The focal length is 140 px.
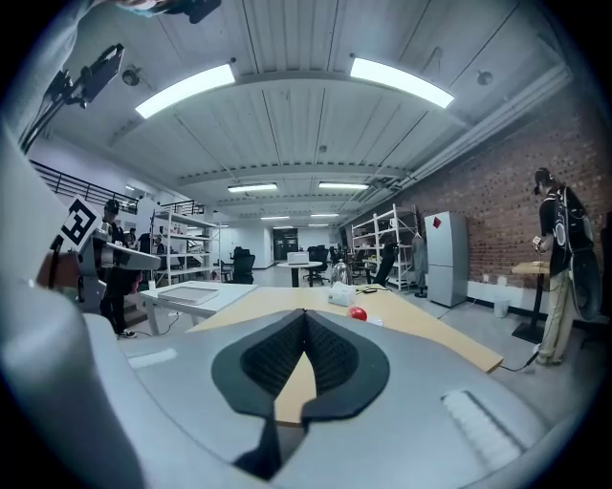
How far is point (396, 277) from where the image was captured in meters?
3.338

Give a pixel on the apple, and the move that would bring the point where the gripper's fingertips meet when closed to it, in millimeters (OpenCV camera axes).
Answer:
[358, 313], offset (191, 210, 354)

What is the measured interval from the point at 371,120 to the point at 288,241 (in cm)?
494.9

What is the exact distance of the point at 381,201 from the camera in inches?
171.08

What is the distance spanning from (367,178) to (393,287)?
9.417 ft

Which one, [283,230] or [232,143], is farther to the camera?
[283,230]

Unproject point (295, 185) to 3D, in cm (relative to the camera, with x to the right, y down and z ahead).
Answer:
(-31.5, -152.1, 391.7)

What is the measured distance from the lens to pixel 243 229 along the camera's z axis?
5663mm

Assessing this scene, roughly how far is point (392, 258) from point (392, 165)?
8.281 ft

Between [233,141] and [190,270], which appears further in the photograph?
[190,270]

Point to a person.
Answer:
(559, 277)

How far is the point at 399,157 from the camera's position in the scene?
247.0 cm

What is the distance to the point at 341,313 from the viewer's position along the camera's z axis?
0.630 m

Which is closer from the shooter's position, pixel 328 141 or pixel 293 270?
pixel 328 141

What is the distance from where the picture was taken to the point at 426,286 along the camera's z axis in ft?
7.179

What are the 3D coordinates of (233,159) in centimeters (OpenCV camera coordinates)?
(-144.2, -159.0, 248.9)

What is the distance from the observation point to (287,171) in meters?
2.838

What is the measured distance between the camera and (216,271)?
13.551 ft

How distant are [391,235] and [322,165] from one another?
2.633 meters
